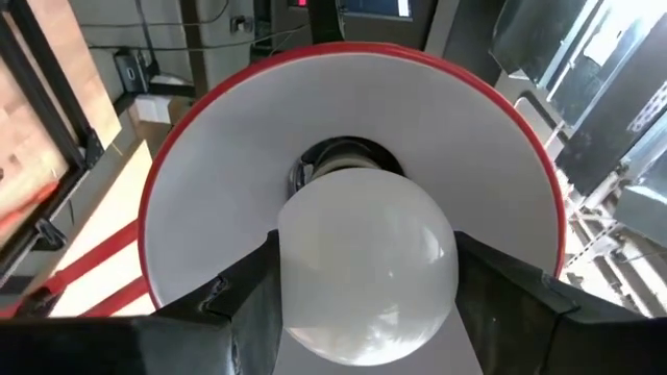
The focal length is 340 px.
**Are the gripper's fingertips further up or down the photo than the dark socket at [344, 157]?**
In the photo, the gripper's fingertips appear further down.

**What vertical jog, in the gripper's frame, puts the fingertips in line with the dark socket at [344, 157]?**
You need 2.5cm up.

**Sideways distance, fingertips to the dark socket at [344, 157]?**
Roughly 0.9cm to the left for the dark socket at [344, 157].

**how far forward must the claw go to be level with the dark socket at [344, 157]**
Roughly 1.6cm.

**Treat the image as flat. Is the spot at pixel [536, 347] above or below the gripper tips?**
The spot at pixel [536, 347] appears below the gripper tips in the image.

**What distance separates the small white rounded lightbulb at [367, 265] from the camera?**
Estimated at 8.4cm.

